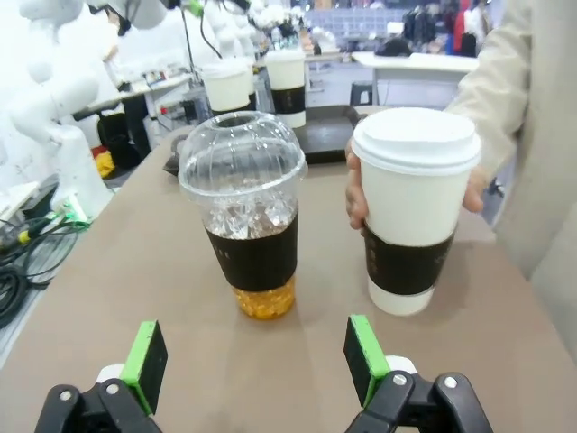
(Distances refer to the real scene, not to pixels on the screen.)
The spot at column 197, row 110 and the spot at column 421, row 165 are 8 ft apart.
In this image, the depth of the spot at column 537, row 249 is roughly 1 ft.
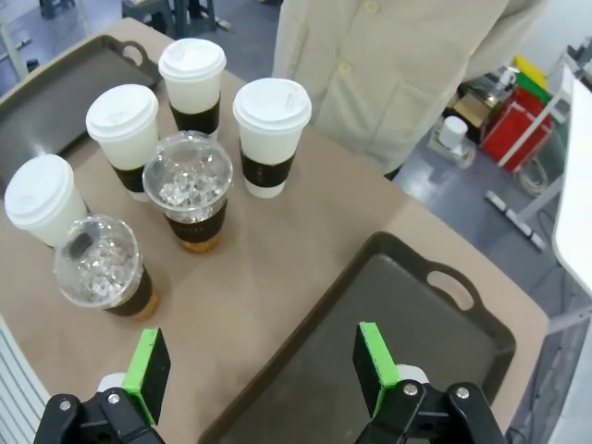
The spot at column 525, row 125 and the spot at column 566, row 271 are 3 ft apart.
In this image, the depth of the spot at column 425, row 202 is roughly 6 ft.
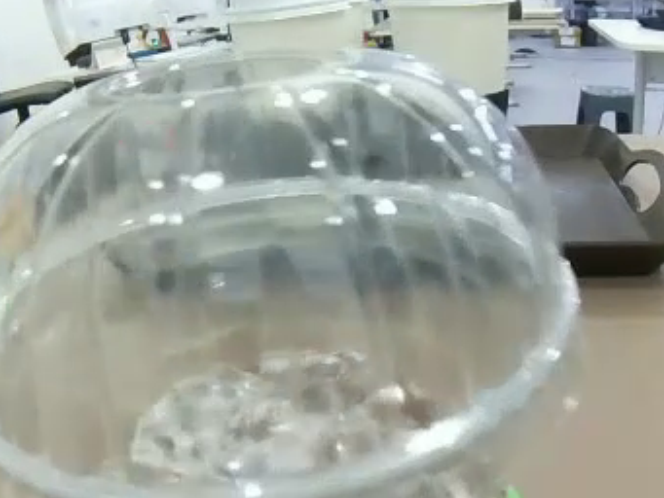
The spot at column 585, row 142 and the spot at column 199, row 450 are 2 ft apart.
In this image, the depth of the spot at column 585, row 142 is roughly 2 ft.
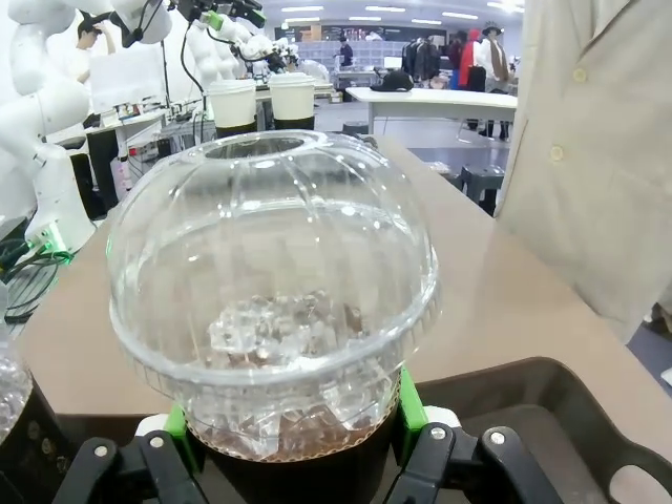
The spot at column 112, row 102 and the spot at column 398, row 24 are 16 ft apart.
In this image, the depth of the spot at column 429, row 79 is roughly 20 ft.
